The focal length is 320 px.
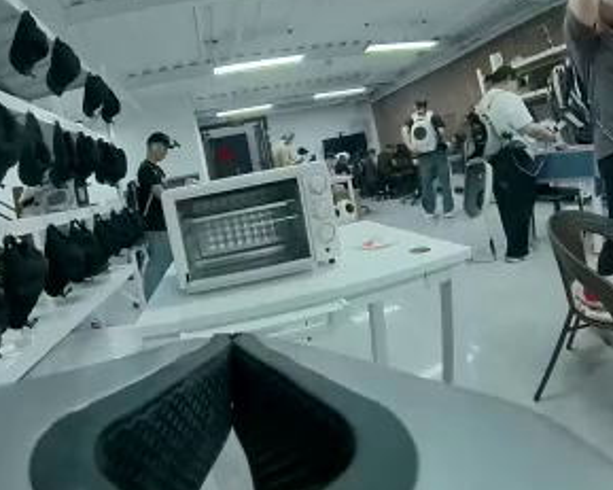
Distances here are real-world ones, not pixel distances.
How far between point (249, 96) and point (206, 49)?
1160 mm

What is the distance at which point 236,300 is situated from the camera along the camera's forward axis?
0.71 m

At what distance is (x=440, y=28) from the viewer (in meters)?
4.14

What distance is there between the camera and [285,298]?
0.69 meters

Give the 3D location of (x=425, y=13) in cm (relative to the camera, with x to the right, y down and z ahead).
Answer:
(184.9, -313.5, 381.4)

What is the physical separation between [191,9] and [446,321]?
3.40 metres

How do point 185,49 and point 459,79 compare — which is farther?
point 459,79

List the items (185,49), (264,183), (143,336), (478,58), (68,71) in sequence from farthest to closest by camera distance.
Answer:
(478,58), (185,49), (68,71), (264,183), (143,336)

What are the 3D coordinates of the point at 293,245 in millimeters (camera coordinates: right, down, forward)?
(-32, 1, 829)

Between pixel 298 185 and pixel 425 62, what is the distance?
5071mm

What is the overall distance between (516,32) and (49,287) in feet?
18.75

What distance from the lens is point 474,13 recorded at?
12.508 ft

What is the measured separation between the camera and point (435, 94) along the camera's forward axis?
15.642ft

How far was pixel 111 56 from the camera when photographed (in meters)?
2.96

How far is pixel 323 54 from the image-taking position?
408.7 cm

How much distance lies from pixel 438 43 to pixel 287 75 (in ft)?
7.85

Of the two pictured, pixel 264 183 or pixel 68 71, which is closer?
pixel 264 183

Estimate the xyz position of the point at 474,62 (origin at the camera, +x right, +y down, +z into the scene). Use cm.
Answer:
(264.1, -257.0, 421.7)

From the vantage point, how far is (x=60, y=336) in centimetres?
93.8

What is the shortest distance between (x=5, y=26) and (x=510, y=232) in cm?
336.1

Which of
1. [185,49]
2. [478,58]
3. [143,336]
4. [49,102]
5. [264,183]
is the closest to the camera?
[143,336]

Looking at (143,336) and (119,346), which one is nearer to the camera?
(143,336)

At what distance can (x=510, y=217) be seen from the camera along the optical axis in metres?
2.41
